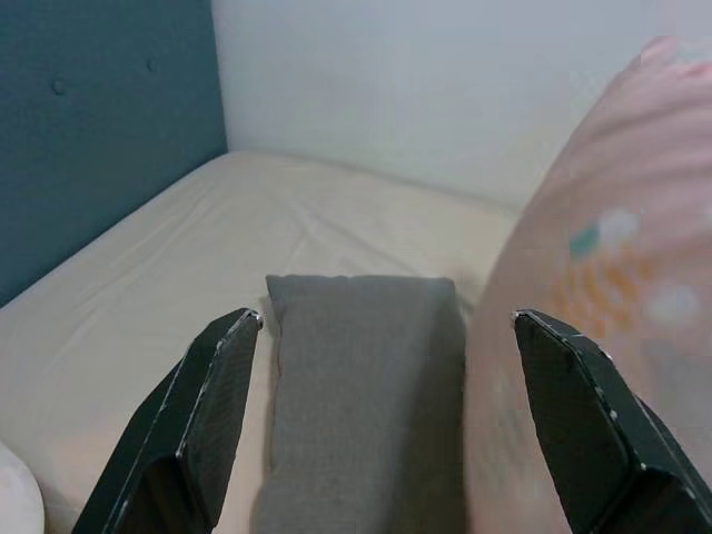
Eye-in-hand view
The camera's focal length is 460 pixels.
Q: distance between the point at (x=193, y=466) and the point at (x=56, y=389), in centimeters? Around 66.2 cm.
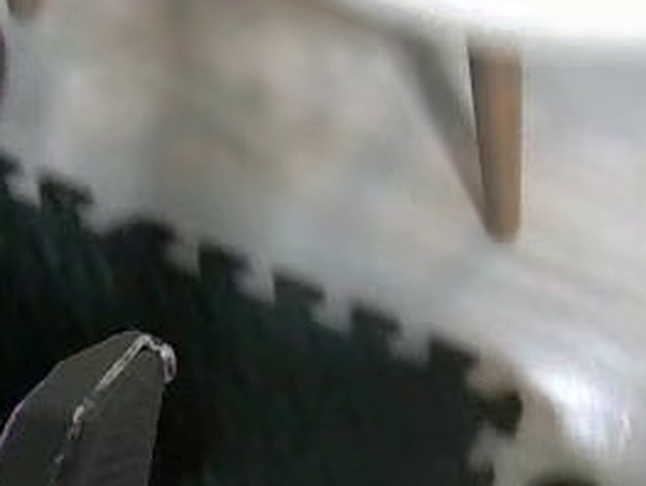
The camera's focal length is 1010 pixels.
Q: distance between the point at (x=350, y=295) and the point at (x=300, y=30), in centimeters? Around 17.6 cm.
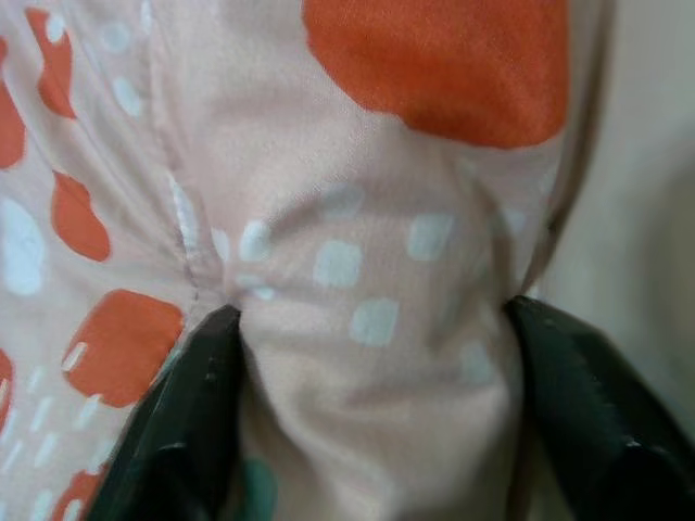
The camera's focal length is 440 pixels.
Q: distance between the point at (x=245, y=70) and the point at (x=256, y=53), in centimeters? Around 0.3 cm.
